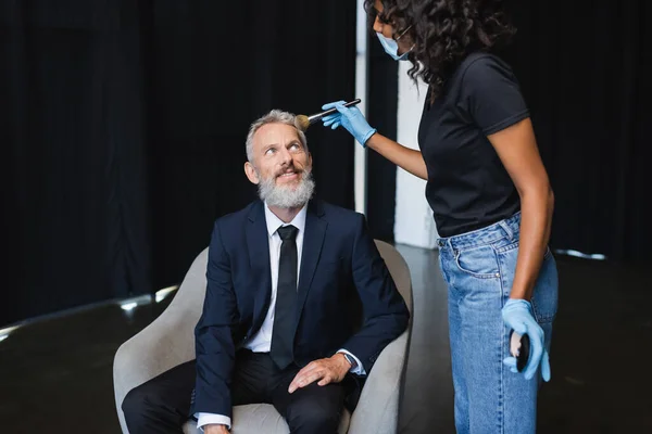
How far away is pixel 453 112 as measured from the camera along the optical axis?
1.30 metres

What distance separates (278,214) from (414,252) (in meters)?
3.72

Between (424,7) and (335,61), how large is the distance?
3953 mm

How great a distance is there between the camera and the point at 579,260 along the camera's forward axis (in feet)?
17.6

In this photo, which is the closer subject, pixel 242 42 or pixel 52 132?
pixel 52 132

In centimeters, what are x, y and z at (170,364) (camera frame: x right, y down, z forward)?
(-45, 42, 196)

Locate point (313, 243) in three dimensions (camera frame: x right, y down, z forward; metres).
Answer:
(-0.04, 0.07, 1.93)

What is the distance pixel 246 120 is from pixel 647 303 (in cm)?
282

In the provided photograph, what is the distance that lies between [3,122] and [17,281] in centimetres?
83

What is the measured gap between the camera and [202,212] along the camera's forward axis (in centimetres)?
451

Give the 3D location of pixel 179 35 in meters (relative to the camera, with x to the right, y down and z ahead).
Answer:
(-0.90, -1.12, 4.21)

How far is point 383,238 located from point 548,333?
4.67 meters

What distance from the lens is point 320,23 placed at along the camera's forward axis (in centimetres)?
504

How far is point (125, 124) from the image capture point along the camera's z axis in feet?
12.8

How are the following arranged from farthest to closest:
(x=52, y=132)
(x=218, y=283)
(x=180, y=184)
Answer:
(x=180, y=184) → (x=52, y=132) → (x=218, y=283)

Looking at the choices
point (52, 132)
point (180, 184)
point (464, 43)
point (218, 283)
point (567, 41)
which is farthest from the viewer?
point (567, 41)

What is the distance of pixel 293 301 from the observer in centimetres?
190

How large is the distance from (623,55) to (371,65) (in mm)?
1948

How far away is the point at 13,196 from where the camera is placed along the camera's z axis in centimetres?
348

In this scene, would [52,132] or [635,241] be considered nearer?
[52,132]

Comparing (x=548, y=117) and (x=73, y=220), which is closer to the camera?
(x=73, y=220)

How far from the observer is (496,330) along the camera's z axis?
52.3 inches

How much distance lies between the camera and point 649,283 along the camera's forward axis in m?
4.70
